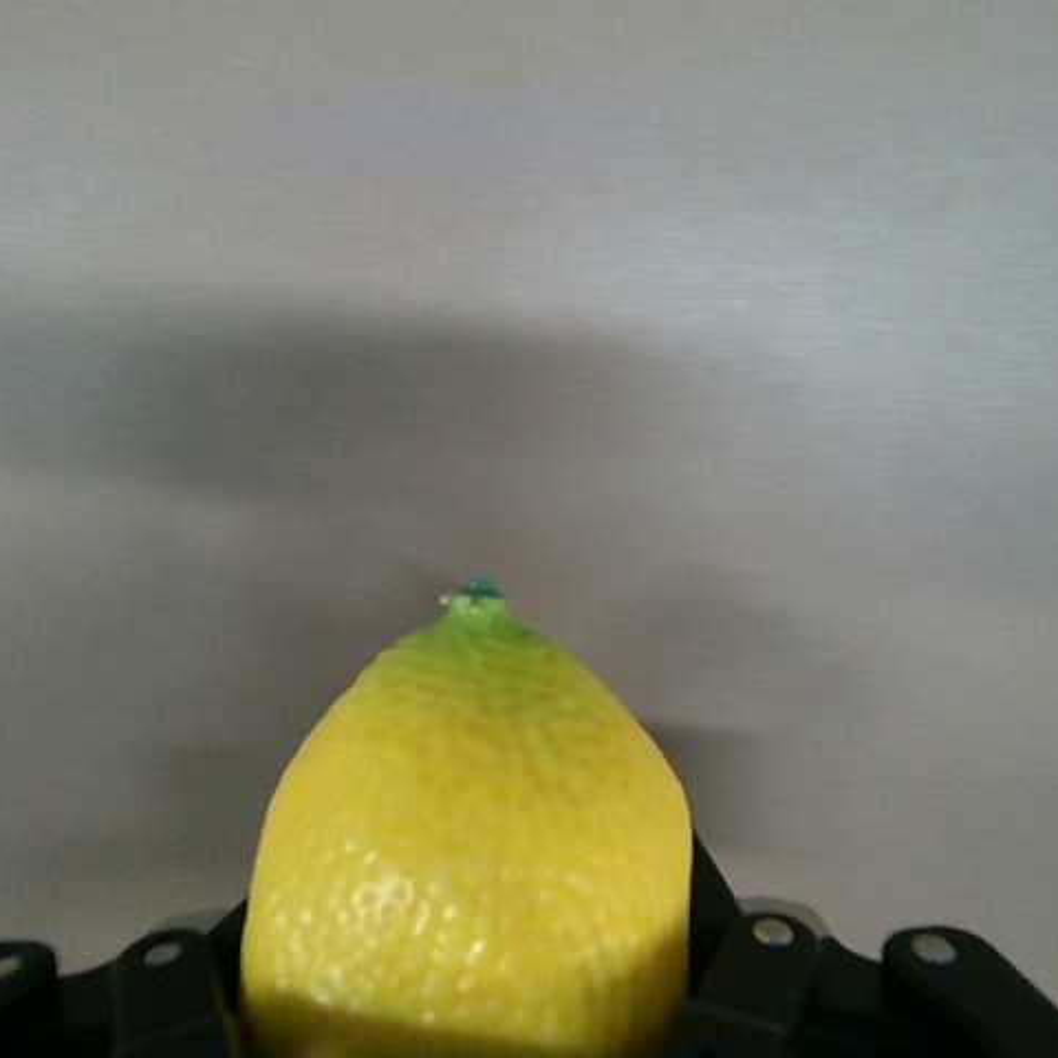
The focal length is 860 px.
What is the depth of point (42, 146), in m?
0.16
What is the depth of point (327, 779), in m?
0.10
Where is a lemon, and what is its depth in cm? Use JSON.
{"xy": [472, 882], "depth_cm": 9.2}
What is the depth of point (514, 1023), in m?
0.09
